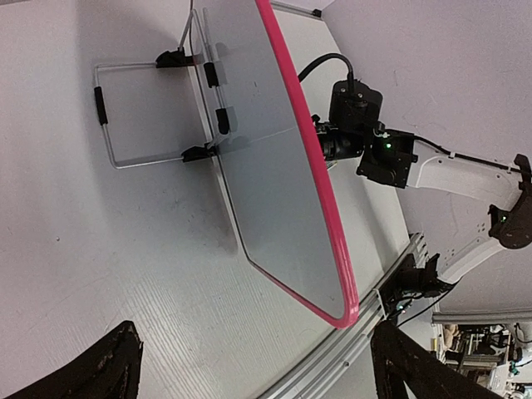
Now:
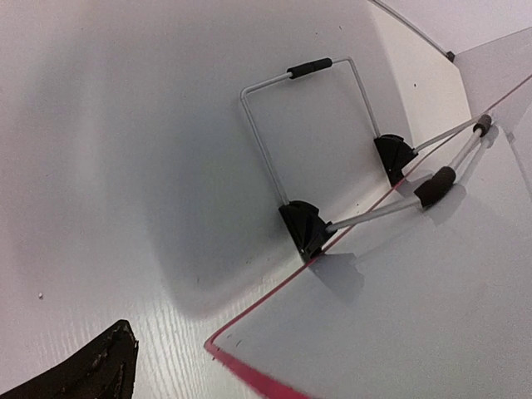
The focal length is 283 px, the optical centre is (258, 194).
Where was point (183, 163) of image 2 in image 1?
[114, 148]
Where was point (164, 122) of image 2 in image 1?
[99, 130]
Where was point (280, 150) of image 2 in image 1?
[167, 126]
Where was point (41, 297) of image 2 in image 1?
[57, 239]
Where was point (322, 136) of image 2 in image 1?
[193, 110]
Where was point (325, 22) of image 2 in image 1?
[185, 34]
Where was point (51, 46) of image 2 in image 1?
[25, 107]
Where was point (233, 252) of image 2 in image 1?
[154, 188]
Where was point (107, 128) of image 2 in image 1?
[71, 141]
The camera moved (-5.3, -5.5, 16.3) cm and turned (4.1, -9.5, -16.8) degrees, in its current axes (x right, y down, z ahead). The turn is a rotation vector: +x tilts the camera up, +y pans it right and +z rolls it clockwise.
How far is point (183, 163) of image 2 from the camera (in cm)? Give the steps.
Match in image 1: (114, 148)
Lens distortion: too large to triangulate
Estimated depth ≈ 19.2 cm
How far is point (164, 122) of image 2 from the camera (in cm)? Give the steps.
Match in image 1: (99, 130)
Lens distortion: too large to triangulate
Estimated depth ≈ 18.8 cm
